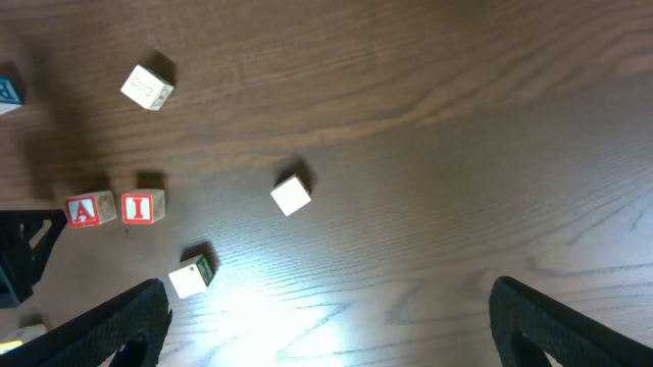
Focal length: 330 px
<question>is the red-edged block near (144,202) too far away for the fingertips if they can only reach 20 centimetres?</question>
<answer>Yes</answer>
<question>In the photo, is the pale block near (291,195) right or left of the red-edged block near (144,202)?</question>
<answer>Right</answer>
